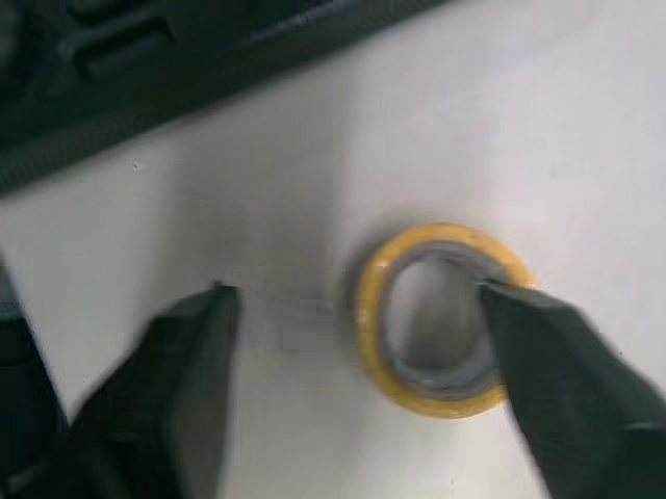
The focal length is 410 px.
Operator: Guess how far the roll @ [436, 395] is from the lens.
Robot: 10.3 cm.
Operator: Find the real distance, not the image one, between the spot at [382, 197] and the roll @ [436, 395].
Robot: 5.4 cm.
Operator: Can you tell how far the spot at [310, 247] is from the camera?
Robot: 11.4 cm.
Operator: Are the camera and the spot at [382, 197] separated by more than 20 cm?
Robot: No.
